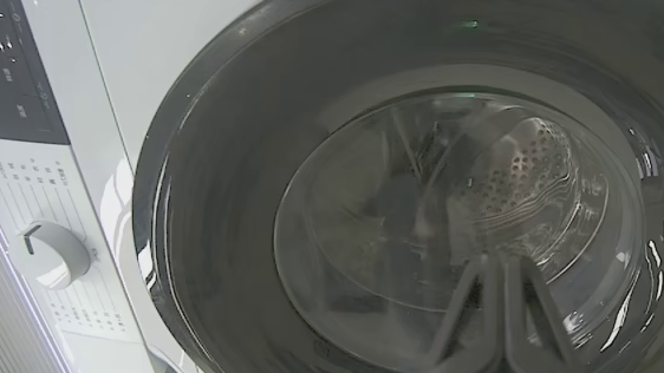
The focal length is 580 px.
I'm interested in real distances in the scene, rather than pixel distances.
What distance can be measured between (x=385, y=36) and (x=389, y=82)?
0.123ft

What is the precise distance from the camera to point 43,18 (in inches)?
17.18

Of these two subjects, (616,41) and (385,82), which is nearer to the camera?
(616,41)

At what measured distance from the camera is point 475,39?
13.84 inches

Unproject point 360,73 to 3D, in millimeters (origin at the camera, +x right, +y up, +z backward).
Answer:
(19, 71, -379)

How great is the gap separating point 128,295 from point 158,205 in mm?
150

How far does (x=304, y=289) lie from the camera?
51.4 centimetres

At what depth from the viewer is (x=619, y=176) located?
0.425 metres

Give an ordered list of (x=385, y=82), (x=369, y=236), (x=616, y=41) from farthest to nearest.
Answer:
1. (x=369, y=236)
2. (x=385, y=82)
3. (x=616, y=41)

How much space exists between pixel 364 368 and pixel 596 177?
10.89 inches

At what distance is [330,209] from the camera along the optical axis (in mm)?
483

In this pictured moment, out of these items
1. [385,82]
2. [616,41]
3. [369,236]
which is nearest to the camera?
[616,41]

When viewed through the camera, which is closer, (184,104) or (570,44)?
(570,44)

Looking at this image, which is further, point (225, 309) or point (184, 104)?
point (225, 309)

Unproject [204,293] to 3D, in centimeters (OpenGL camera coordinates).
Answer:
(-9.3, -8.2, -47.3)

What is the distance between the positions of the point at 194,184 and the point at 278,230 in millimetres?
79

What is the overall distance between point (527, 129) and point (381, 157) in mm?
119

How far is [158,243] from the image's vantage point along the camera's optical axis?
44.5 centimetres

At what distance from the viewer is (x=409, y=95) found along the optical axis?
0.396 meters

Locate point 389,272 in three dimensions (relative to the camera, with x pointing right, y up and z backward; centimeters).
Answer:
(5.0, -7.7, -52.6)

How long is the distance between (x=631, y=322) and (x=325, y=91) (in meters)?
0.324

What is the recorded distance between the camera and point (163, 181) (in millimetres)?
417

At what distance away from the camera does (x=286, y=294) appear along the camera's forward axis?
50.6cm
